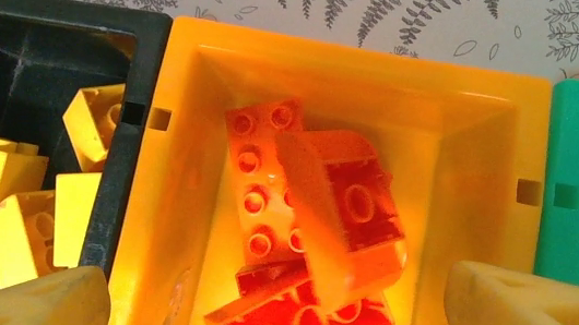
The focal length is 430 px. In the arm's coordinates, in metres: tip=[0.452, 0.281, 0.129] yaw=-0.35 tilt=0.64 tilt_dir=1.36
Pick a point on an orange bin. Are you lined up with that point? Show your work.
Orange bin: at (459, 133)
Where the gripper would land if it went straight down: (294, 250)
Offset right in the image: about 0.067 m
Offset up in the image: about 0.044 m
Image right, in the arm's axes = (cos(yaw), sin(yaw)) = (cos(-0.35), sin(-0.35)) = (0.939, -0.343)
Image up, in the arm's axes = (-sin(yaw), cos(yaw)) = (0.343, 0.939)
Move = offset right * image right + offset up * image up = 0.067 * (0.939, -0.343) + 0.044 * (0.343, 0.939) = (0.078, 0.018) m
New position = tip + move = (0.452, 0.281) + (0.078, 0.018) = (0.530, 0.299) m
Length of the move = sqrt(0.078^2 + 0.018^2) = 0.080 m
Lined up (within 0.02 m)? 0.080 >= 0.02, so no
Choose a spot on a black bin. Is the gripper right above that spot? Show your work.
Black bin: at (8, 57)
Where the gripper would land if it went straight down: (294, 250)
Offset right in the image: about -0.145 m
Offset up in the image: about 0.094 m
Image right, in the arm's axes = (cos(yaw), sin(yaw)) = (cos(-0.35), sin(-0.35)) = (0.939, -0.343)
Image up, in the arm's axes = (-sin(yaw), cos(yaw)) = (0.343, 0.939)
Move = offset right * image right + offset up * image up = -0.145 * (0.939, -0.343) + 0.094 * (0.343, 0.939) = (-0.104, 0.138) m
New position = tip + move = (0.452, 0.281) + (-0.104, 0.138) = (0.348, 0.419) m
Length of the move = sqrt((-0.104)^2 + 0.138^2) = 0.173 m
Lined up (within 0.02 m)? 0.173 >= 0.02, so no
